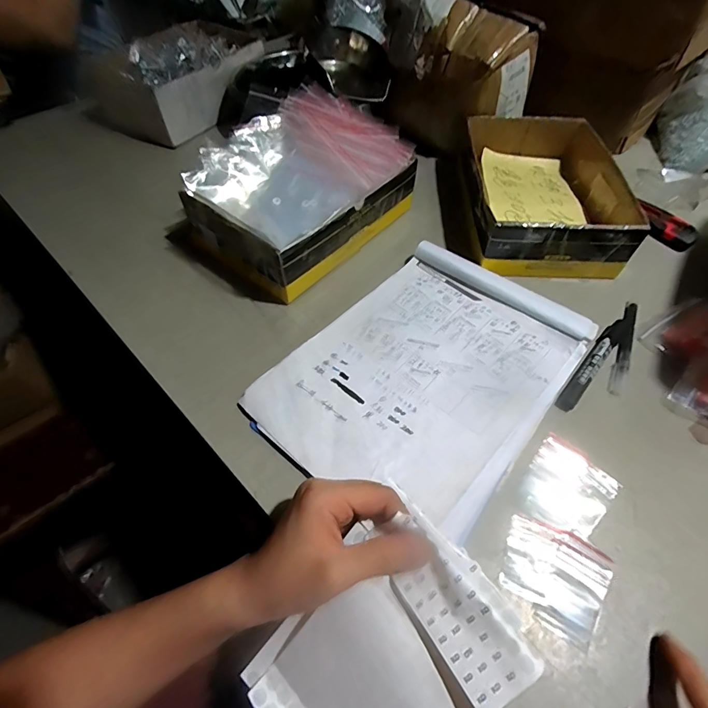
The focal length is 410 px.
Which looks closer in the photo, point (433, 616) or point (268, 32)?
point (433, 616)

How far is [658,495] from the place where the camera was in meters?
0.356

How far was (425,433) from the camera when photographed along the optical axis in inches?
14.90

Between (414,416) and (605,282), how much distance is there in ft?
1.011

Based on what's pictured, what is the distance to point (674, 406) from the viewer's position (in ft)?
1.297

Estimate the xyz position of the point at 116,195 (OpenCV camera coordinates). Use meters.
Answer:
(-0.442, -0.294, 0.761)

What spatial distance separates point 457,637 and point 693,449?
28.8 cm

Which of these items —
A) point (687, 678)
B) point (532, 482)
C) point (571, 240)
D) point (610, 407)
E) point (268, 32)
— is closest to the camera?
point (687, 678)

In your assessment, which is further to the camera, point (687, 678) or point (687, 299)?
point (687, 299)

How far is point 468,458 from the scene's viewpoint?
0.363m

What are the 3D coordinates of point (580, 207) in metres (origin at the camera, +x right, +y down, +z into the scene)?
(0.300, -0.193, 0.541)

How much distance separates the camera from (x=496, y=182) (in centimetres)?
57.6

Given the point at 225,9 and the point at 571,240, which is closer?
the point at 571,240

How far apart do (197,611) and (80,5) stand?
3.392ft

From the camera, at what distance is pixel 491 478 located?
355 millimetres

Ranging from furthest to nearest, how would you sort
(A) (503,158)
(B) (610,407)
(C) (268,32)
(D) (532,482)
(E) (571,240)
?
(C) (268,32) → (A) (503,158) → (E) (571,240) → (B) (610,407) → (D) (532,482)

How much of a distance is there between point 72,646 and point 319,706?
17.9 cm

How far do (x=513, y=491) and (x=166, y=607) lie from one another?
0.285 m

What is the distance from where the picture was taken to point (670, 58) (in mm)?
535

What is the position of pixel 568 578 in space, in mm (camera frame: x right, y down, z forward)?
(166, 173, 316)

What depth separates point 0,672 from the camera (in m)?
0.289

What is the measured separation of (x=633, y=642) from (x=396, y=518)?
0.197 meters

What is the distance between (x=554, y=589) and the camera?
310 mm
